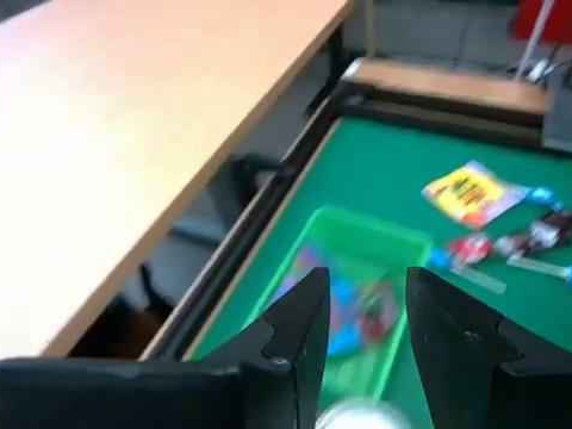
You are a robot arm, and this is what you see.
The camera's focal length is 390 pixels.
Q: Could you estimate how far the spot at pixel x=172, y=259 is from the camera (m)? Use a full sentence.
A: The z-distance from the camera to the spot at pixel x=172, y=259 is 1.327 metres.
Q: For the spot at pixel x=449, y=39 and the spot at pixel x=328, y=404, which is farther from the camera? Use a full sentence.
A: Comparing the spot at pixel x=449, y=39 with the spot at pixel x=328, y=404, the object at greater depth is the spot at pixel x=449, y=39.
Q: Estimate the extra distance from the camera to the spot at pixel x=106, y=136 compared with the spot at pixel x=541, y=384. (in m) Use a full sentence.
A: The depth offset of the spot at pixel x=106, y=136 relative to the spot at pixel x=541, y=384 is 0.514 metres.
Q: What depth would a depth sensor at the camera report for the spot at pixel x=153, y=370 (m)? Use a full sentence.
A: The distance between the camera and the spot at pixel x=153, y=370 comes out to 0.037 metres.
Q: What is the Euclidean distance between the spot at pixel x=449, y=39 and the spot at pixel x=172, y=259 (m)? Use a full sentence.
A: From the spot at pixel x=449, y=39 to the spot at pixel x=172, y=259 it is 2.155 metres.
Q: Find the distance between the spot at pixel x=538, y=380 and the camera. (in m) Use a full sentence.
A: The camera is separated from the spot at pixel x=538, y=380 by 0.044 metres.
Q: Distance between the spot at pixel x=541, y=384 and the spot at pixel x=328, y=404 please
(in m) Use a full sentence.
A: The Euclidean distance from the spot at pixel x=541, y=384 to the spot at pixel x=328, y=404 measures 0.286 metres.
